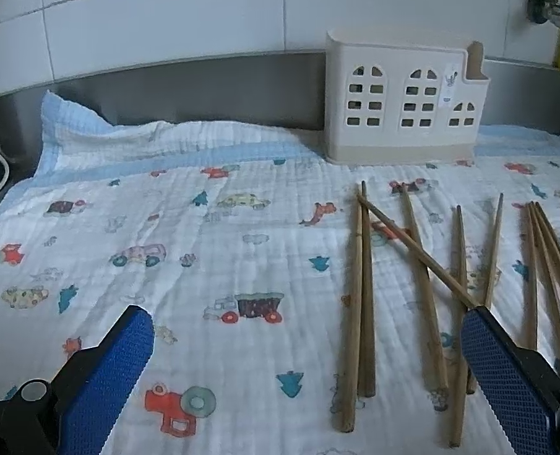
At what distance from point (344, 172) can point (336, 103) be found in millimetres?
77

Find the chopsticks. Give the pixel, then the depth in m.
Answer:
(428, 298), 0.258 m

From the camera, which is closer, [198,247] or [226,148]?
[198,247]

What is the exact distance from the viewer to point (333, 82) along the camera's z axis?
37.8 cm

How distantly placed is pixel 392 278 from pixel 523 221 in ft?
0.550

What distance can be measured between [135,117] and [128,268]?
0.834ft

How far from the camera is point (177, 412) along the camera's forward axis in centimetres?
20.1

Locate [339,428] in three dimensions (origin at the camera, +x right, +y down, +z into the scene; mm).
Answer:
(31, 112, 191)

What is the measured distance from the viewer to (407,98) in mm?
376

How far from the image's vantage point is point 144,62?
0.448m

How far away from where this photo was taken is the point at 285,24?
1.422 ft

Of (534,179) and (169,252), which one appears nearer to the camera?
(169,252)

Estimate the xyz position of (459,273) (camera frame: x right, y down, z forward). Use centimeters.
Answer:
(14.1, 3.8, 27.8)

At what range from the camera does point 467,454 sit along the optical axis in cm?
16.5

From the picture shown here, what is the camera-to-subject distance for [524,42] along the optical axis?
1.467 feet

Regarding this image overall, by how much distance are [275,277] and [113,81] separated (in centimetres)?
34.7

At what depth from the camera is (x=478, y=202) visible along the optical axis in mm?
354
